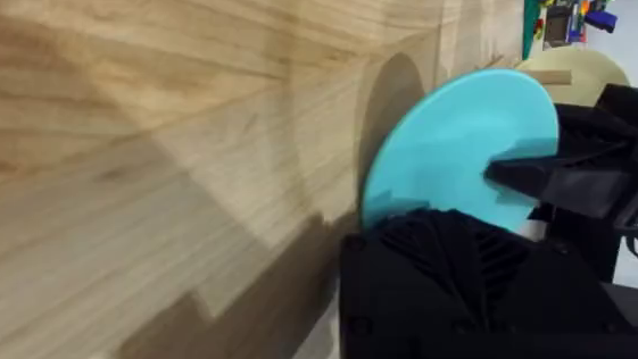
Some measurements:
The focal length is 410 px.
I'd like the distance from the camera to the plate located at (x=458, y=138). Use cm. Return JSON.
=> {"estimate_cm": 19}
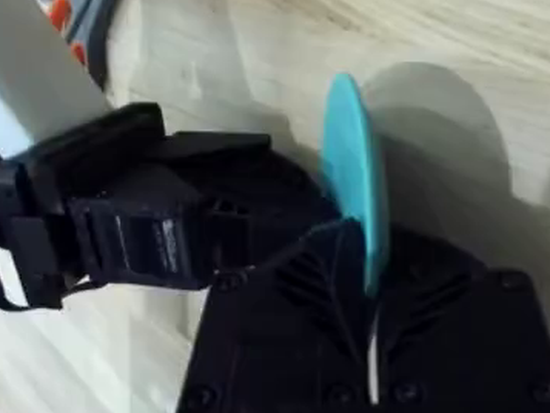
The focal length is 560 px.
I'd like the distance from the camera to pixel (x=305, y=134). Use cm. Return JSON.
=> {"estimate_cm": 28}
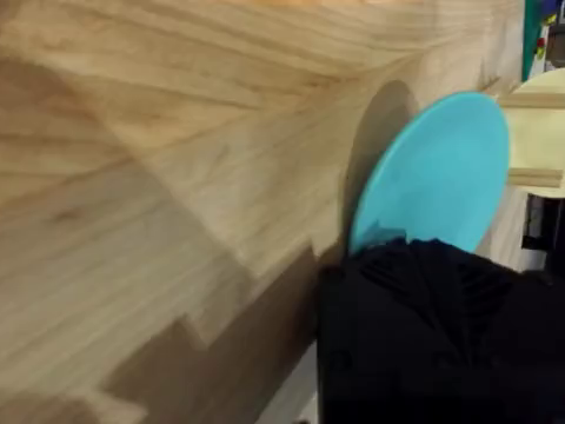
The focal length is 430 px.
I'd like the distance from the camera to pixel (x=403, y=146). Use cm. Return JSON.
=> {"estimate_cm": 17}
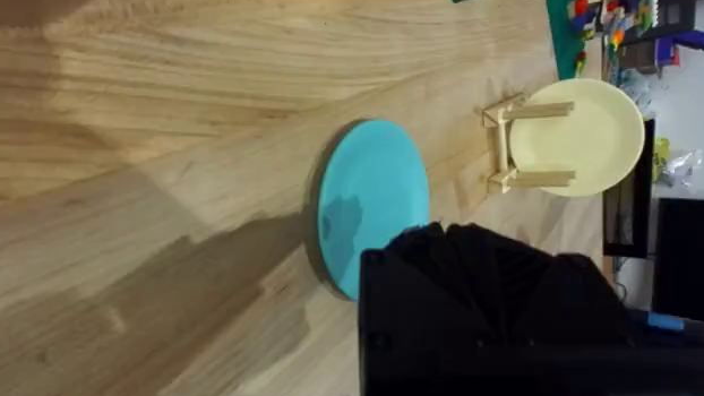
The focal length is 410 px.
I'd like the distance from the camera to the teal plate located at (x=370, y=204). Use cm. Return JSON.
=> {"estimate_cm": 26}
